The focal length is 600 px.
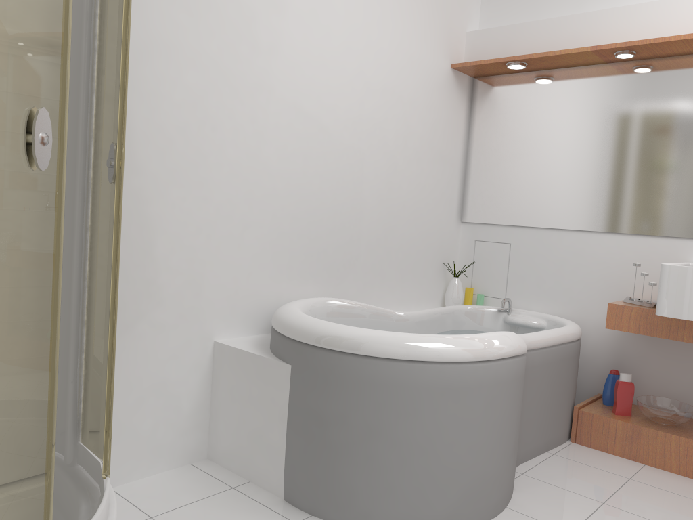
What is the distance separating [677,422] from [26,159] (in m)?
2.81

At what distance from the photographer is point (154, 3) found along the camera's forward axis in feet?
6.80

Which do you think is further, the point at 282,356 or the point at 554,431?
the point at 554,431

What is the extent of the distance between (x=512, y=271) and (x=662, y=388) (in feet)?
3.23

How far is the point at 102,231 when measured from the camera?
1.65 m

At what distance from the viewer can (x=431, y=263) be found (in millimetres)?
3547

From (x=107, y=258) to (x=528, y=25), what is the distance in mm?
2692

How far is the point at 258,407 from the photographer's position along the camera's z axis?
87.9 inches

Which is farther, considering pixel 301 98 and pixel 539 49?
pixel 539 49

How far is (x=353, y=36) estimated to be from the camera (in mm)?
2841

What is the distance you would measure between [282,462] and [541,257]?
6.52ft

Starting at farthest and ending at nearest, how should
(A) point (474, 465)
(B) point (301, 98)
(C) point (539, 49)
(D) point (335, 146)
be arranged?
(C) point (539, 49), (D) point (335, 146), (B) point (301, 98), (A) point (474, 465)

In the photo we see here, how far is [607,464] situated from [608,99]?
1.83 metres

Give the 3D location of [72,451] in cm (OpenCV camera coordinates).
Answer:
(-80, 56, 176)

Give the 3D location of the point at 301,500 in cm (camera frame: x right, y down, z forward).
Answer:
(-16, 83, 208)

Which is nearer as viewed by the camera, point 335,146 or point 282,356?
point 282,356

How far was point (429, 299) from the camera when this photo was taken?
3.57m

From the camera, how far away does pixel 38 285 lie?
1080 mm

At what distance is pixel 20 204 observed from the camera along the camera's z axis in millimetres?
1026

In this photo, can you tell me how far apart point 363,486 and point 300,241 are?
45.2 inches

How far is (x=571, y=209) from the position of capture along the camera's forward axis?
3.30 m

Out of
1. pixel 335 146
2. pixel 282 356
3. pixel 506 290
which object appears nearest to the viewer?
pixel 282 356

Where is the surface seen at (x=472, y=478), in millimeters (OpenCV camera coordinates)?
(423, 735, 2022)
